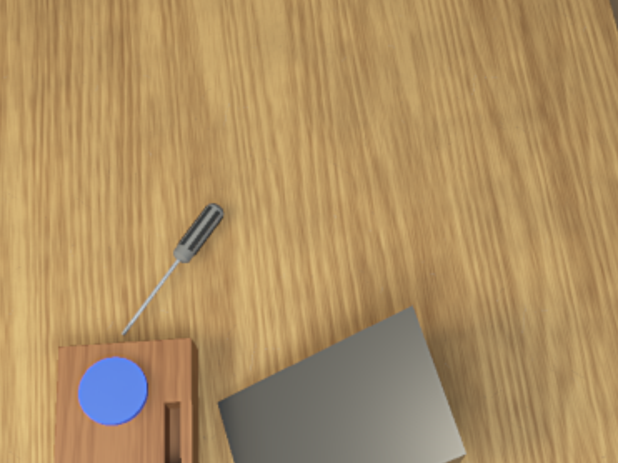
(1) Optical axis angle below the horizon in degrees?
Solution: 68 degrees.
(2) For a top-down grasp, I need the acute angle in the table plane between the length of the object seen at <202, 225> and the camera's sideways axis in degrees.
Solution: 56 degrees.
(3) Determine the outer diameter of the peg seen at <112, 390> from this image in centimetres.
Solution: 5cm.
